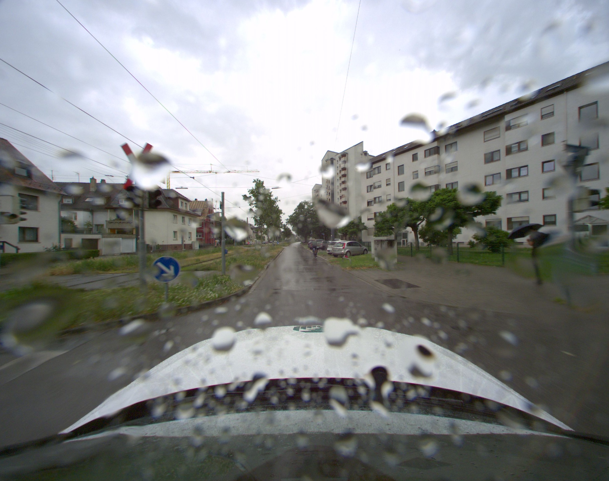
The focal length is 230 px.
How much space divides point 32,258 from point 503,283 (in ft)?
98.0

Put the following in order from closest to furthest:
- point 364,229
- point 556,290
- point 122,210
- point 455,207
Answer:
point 556,290, point 455,207, point 122,210, point 364,229

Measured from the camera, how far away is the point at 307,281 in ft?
27.5

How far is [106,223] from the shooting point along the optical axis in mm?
33705

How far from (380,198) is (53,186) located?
42339 mm

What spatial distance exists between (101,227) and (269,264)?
111 ft

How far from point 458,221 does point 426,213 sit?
2041 millimetres

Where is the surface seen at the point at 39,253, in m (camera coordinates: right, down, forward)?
(-21.02, 1.10, 17.78)

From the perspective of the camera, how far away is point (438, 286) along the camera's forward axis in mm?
7149

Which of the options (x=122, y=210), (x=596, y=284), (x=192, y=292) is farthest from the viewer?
(x=122, y=210)

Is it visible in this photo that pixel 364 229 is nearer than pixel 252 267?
No

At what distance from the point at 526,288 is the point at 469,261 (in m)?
6.24

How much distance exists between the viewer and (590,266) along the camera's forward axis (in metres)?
9.38

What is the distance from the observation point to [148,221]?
35409 millimetres

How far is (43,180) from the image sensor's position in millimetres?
21653

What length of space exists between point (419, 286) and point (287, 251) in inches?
940

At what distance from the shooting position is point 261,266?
491 inches

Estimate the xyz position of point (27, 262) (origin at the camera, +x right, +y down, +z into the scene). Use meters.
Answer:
(-20.85, 1.73, 16.90)

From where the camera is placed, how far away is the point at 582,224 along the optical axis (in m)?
21.4

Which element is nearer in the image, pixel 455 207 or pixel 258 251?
pixel 455 207

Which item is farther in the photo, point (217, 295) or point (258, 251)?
point (258, 251)

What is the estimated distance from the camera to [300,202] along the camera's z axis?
78.3m

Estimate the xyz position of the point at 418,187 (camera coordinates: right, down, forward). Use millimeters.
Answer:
(16912, -7846, 35068)
